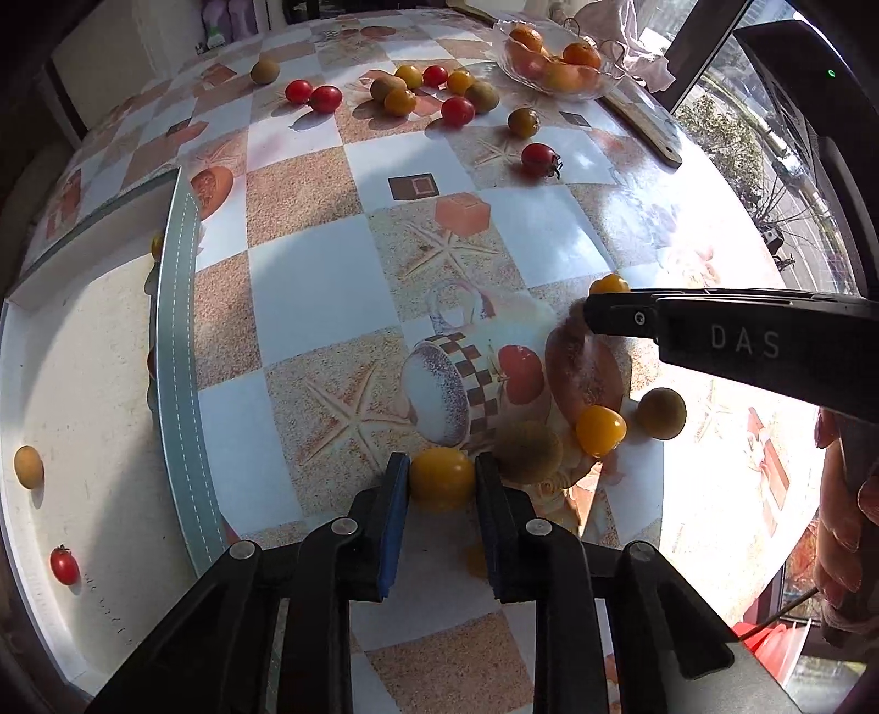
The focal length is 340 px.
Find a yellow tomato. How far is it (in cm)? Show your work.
Position in the image: (440, 474)
Opposite edges: (441, 447), (441, 510)
Apparent size = 510 - 447 = 63 px
Physical size ≈ 2.2 cm
Depth = focal length × physical size / apparent size = 340 × 2.2 / 63 = 11.9 cm
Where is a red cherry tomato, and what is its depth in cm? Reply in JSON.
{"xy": [459, 112], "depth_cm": 17.1}
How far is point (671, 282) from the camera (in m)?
0.174
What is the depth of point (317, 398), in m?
0.132
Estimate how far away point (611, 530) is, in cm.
13.3
